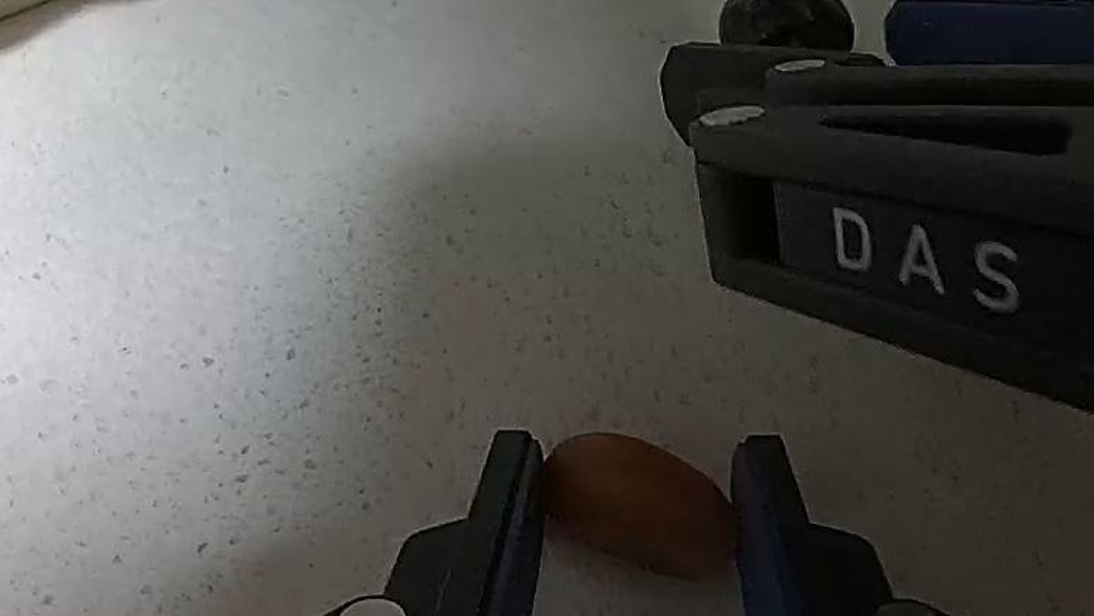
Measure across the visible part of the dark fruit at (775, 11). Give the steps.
Actual size ≈ 2.8 cm
Endpoints: (722, 7), (851, 17)
Size in pixels = √((851 - 722)² + (17 - 7)²) = 129 px
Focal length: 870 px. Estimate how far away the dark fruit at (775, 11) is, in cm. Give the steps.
Distance from the camera = focal length · actual size / size in pixels = 870 · 2.8 / 129 = 18.9 cm
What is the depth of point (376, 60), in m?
0.182
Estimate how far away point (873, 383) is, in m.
0.148
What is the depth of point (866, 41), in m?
0.209
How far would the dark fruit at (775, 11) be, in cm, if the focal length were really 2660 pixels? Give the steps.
Distance from the camera = focal length · actual size / size in pixels = 2660 · 2.8 / 129 = 57.7 cm
